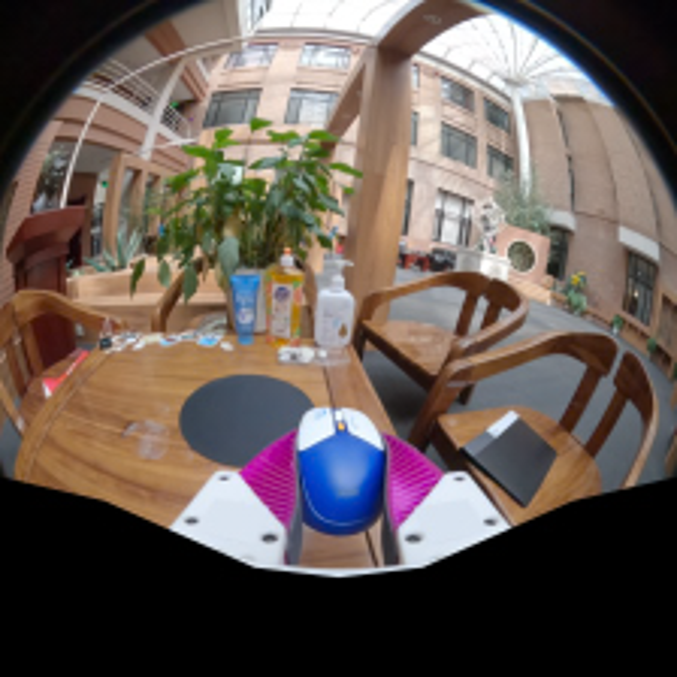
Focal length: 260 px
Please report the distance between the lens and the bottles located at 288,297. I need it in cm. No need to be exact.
~56 cm
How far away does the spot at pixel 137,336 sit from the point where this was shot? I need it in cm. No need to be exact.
~54 cm
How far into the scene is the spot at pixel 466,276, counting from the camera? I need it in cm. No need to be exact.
~131 cm
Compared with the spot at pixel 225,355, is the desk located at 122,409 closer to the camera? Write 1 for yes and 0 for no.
1
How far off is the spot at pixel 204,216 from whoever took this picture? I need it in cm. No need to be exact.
~82 cm
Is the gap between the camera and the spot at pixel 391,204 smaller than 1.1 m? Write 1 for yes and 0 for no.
0
